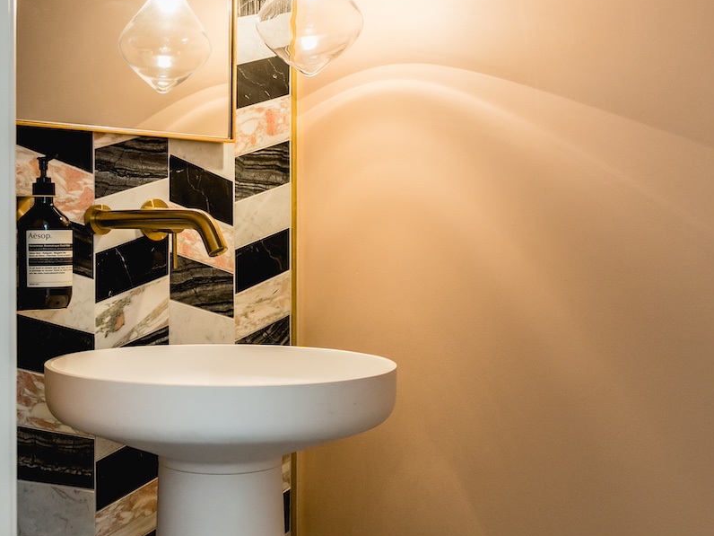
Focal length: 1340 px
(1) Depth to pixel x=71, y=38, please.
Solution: 1827 mm
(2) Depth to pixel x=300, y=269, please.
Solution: 2173 mm
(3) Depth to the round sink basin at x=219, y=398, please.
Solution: 1482 mm
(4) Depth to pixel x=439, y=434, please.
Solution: 1953 mm
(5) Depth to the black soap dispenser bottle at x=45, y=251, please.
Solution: 1744 mm
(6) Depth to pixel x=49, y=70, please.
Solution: 1799 mm
